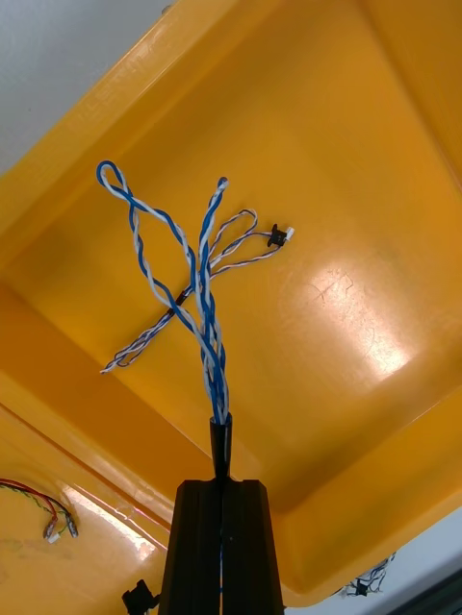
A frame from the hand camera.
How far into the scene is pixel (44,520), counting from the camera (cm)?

30.4 centimeters.

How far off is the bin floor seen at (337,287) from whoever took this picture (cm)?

26.7 centimeters.

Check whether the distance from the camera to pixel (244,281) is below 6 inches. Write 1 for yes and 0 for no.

0

